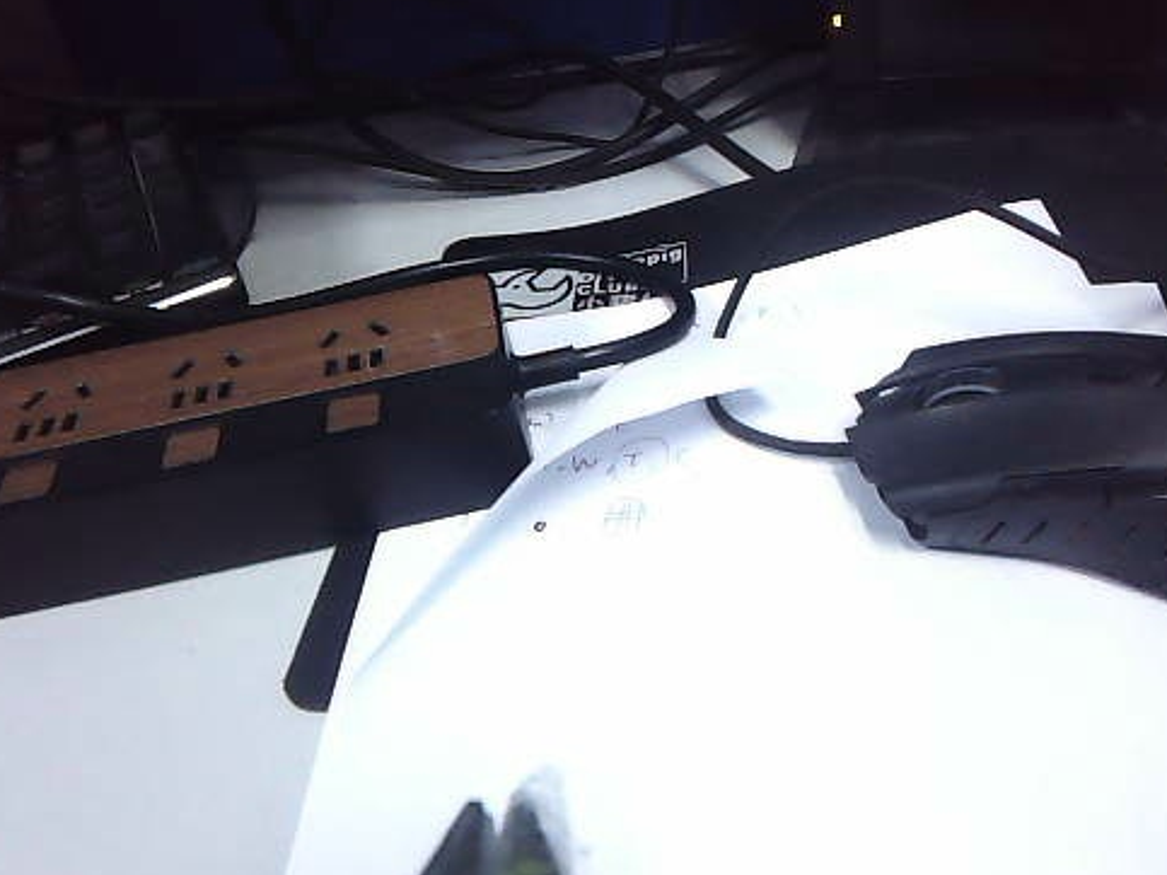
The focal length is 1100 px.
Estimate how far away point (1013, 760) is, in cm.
21.9
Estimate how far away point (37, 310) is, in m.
0.339
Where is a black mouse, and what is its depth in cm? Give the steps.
Location: (1117, 467)
Opposite edges: (1085, 573), (1142, 335)
Apparent size = √((1142 - 1085)² + (573 - 335)²) = 245 px
Actual size ≈ 5.9 cm
Distance = focal length · actual size / apparent size = 1100 · 5.9 / 245 = 26.5 cm
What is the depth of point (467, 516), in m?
0.297
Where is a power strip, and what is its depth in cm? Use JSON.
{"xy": [151, 414], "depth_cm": 30.0}
